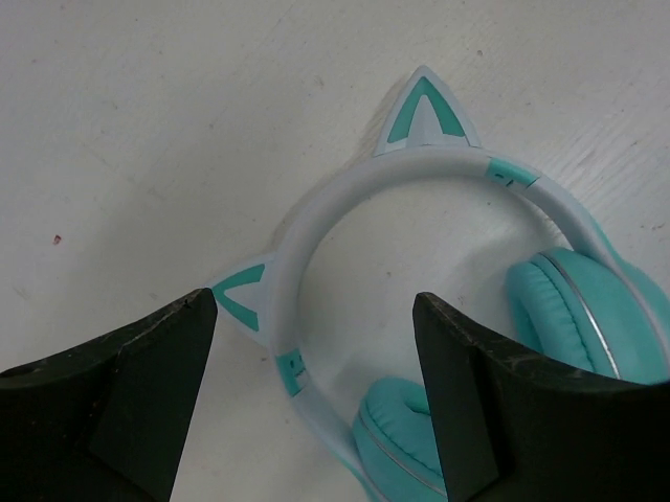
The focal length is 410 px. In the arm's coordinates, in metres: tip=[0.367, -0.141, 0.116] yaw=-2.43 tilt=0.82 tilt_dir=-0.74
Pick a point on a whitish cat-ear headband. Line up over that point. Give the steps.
Whitish cat-ear headband: at (314, 209)
Spot straight below the gripper: (340, 272)
Gap right in the picture: about -0.015 m
Gap up in the picture: about 0.038 m
Picture right, in the arm's axes = (cos(yaw), sin(yaw)) = (cos(-2.43), sin(-2.43)) = (-0.757, -0.653)
Picture up, in the arm's axes = (-sin(yaw), cos(yaw)) = (0.653, -0.757)
Move = gap right * picture right + gap up * picture up = -0.015 * (-0.757, -0.653) + 0.038 * (0.653, -0.757) = (0.036, -0.019) m
New position = tip + move = (0.367, -0.141) + (0.036, -0.019) = (0.403, -0.160) m
Length of the move = sqrt(0.036^2 + (-0.019)^2) = 0.041 m
Lined up to begin with (within 0.02 m)? 0.041 >= 0.02, so no
